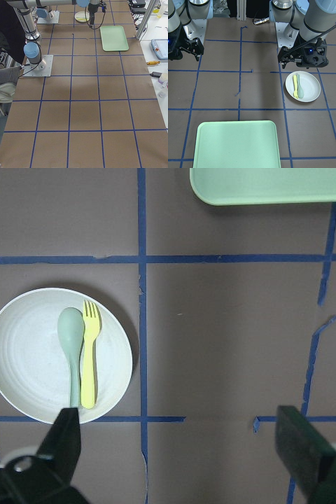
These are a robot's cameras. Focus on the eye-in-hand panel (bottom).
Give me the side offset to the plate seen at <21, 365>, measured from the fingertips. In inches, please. I'd say 8.1 in left.
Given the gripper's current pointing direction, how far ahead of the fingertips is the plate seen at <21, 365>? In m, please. 0.296 m.
